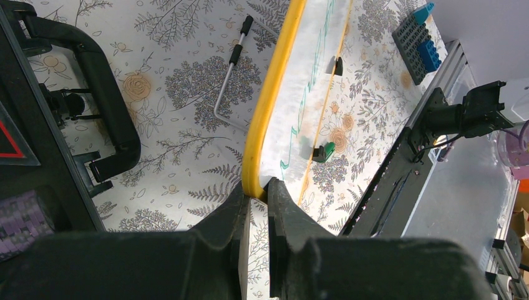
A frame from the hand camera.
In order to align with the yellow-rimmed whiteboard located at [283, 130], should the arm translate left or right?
Right
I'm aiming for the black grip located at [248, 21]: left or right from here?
Left
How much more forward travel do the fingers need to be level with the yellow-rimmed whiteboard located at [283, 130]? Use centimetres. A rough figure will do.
3 cm
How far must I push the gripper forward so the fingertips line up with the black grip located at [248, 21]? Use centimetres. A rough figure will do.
28 cm
